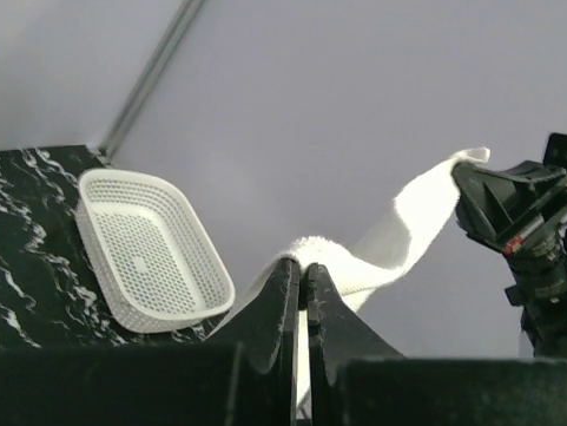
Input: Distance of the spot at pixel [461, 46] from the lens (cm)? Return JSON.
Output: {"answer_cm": 76.4}
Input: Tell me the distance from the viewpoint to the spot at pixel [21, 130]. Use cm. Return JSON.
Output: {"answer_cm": 92.3}
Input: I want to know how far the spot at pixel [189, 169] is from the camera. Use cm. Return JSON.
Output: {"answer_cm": 107.2}
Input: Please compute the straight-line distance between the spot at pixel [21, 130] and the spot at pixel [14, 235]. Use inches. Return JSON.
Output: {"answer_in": 9.4}
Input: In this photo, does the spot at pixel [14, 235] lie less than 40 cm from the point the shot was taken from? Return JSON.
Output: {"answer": false}
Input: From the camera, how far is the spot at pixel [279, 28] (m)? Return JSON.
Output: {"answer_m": 0.903}
